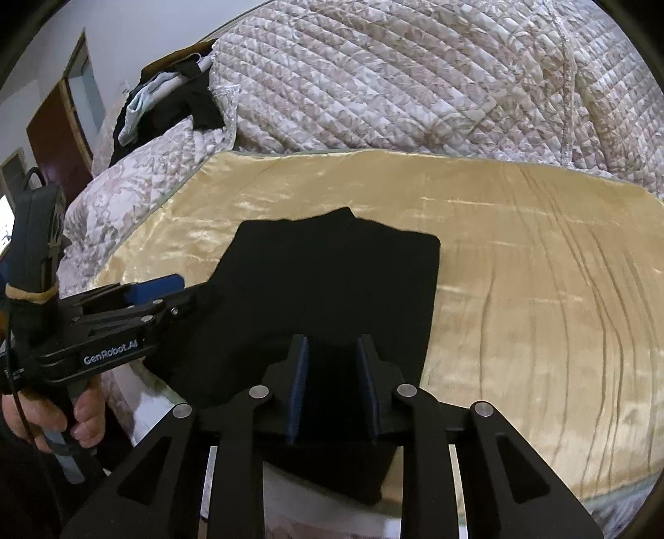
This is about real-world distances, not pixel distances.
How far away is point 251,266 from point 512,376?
223 millimetres

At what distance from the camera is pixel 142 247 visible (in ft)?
1.19

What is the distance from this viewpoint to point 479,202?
257mm

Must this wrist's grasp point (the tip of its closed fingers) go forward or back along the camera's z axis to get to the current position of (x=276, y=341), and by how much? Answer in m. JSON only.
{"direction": "forward", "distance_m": 0.039}

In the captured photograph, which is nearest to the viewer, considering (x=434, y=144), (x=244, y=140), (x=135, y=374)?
(x=135, y=374)

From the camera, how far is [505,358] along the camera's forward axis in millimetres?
126

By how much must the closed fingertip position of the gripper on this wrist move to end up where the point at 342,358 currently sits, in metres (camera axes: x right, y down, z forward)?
(0.006, 0.013, 0.020)

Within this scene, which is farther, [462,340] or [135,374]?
[135,374]

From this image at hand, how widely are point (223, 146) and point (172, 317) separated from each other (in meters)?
0.57

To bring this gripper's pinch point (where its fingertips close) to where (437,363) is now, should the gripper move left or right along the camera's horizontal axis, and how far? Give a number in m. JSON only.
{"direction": "right", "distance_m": 0.065}

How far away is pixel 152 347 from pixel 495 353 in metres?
0.20

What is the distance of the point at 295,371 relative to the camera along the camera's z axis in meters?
0.09

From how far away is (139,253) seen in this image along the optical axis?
1.149 feet

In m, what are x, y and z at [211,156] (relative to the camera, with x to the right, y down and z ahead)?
(-0.287, -0.292, 0.519)

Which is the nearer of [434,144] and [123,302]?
[123,302]

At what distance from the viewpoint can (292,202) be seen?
0.37 m

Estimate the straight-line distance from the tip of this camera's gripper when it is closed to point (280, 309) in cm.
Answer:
7.1

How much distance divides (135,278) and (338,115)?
0.48m

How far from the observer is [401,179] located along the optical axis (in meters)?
0.34

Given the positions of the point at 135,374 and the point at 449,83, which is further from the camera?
the point at 449,83

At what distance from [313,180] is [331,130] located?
16.7 cm

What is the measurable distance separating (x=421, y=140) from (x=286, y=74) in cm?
34.2

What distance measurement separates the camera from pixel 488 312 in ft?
0.51

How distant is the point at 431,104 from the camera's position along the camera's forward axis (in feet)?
1.20

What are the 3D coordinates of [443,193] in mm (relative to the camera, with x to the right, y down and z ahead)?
(142, -106, 286)

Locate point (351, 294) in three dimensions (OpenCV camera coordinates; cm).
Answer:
(1.5, 1.3, 18.2)

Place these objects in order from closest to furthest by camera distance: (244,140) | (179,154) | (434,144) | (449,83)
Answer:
(449,83)
(434,144)
(179,154)
(244,140)
